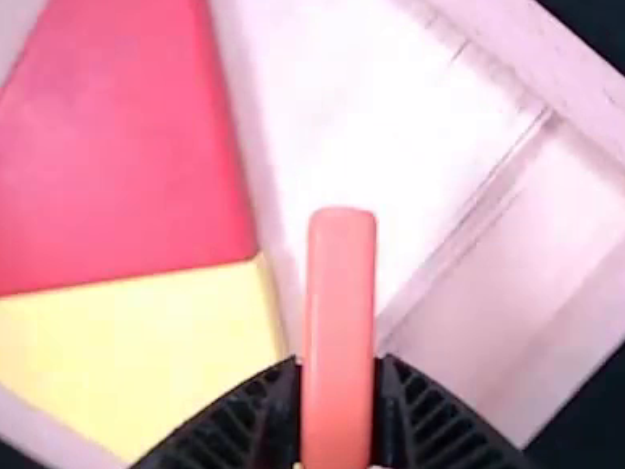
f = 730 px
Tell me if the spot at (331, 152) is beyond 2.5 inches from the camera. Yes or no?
Yes.

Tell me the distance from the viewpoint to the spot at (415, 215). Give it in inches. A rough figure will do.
5

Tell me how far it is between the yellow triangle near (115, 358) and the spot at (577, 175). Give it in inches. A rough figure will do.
4

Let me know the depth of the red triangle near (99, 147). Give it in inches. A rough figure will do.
5

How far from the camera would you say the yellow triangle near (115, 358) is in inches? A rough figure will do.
6

